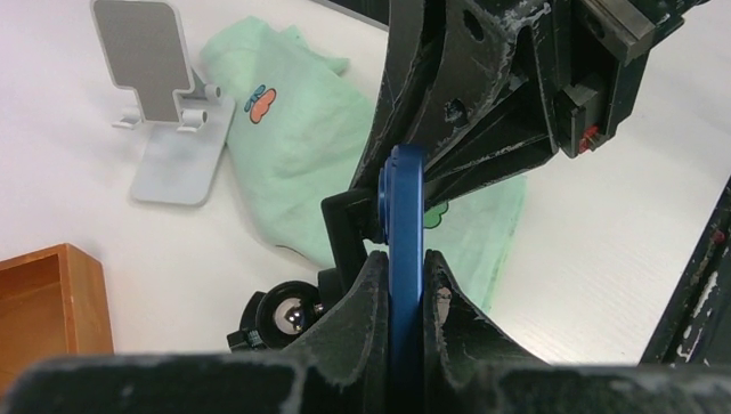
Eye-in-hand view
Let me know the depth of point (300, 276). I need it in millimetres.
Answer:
395 millimetres or so.
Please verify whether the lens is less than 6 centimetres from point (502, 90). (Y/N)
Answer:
N
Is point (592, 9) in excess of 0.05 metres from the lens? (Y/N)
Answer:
Y
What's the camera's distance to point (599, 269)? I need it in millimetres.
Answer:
Maybe 388 millimetres.
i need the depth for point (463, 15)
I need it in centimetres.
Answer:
11.0 centimetres or so.
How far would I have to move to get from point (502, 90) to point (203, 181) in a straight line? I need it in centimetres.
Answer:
roughly 33.8 centimetres
